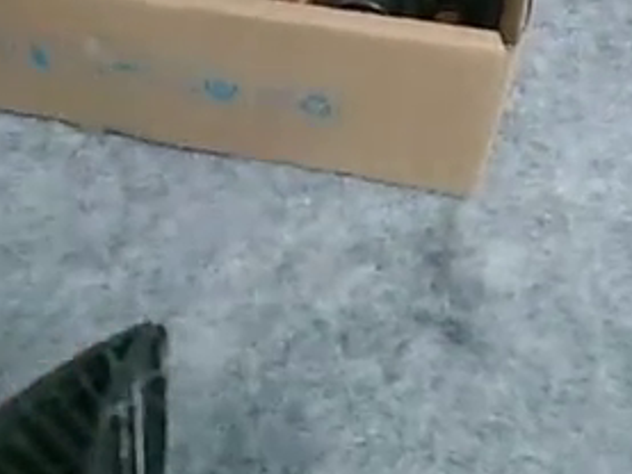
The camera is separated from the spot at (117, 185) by 0.25m.
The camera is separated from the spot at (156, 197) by 0.25m.
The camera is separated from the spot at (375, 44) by 0.21m.
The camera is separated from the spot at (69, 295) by 0.23m.
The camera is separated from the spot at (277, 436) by 0.21m.
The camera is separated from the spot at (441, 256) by 0.24m.
